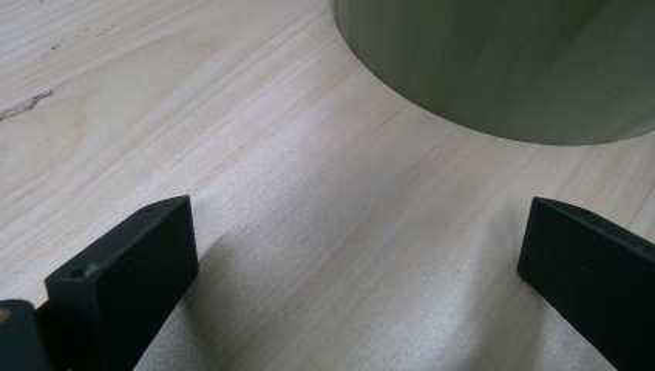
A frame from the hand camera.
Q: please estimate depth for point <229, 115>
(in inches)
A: ~4.8 inches.
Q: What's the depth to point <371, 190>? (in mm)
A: ~108 millimetres.
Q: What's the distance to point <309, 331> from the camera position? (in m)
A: ~0.090 metres.
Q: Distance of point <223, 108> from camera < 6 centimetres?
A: No.
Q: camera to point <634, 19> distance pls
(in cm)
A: ~6.9 centimetres.
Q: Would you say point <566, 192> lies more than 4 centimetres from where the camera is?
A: Yes.
